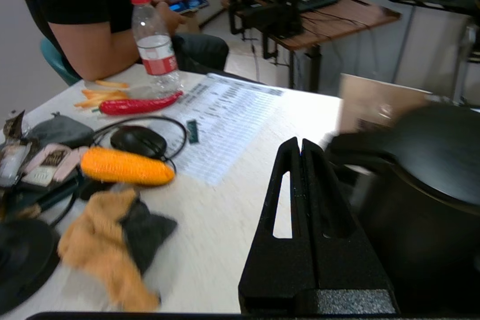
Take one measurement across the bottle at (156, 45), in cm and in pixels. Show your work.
Real span ≈ 6.2 cm
Edges: (139, 51), (171, 41)
Span in the image = sqrt((171 - 139)^2 + (51 - 41)^2) = 34 px
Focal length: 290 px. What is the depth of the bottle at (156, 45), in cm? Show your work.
Depth = focal length * real span / span in the image = 290 * 6.2 / 34 = 52.9 cm
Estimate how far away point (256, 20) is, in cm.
92.1
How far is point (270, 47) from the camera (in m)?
1.092
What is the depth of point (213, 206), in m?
0.426
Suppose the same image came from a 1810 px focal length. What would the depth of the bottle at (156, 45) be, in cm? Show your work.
Depth = focal length * real span / span in the image = 1810 * 6.2 / 34 = 330.1 cm
